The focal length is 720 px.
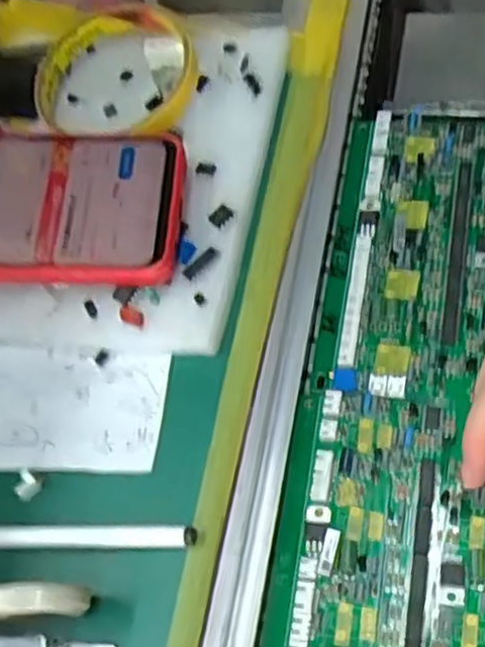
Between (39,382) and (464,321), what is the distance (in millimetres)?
195

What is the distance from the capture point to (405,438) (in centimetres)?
29.5

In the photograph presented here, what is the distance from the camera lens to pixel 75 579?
29.2 centimetres

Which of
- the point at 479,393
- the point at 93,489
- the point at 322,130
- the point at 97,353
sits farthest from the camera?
the point at 322,130

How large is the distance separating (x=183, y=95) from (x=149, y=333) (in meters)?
0.13

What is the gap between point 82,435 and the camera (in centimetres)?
32.6

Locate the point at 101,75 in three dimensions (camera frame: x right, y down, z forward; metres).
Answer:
(-0.070, -0.125, 0.427)

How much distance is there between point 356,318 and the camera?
1.078 ft

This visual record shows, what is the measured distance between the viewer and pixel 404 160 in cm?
37.3

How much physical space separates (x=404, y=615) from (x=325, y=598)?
0.03 metres

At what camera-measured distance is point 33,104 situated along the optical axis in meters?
0.41

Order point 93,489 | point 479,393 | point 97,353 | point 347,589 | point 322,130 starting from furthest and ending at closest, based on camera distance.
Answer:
point 322,130, point 97,353, point 93,489, point 347,589, point 479,393

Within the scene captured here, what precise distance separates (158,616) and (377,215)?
20.9cm

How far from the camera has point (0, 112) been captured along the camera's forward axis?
41.6cm

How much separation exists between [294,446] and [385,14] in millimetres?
333

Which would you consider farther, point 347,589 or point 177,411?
point 177,411

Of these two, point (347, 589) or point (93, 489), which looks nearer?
point (347, 589)

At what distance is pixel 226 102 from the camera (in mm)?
390

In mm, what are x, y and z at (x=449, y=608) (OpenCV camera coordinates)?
(79, 109, 254)

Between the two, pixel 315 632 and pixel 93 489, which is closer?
pixel 315 632

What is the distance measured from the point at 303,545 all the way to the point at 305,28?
0.28 metres

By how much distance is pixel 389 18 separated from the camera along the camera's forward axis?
51.7cm

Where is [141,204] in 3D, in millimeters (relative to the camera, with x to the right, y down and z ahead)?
(-42, -50, 348)
